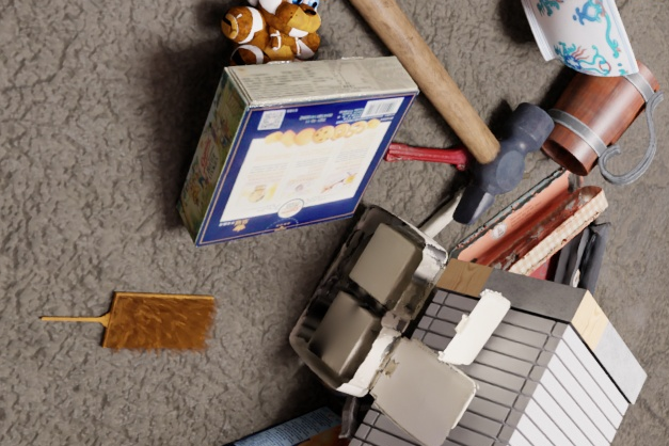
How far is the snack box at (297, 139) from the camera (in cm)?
71.8
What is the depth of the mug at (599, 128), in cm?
95.7
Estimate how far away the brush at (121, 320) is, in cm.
72.2
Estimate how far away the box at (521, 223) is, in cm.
97.7
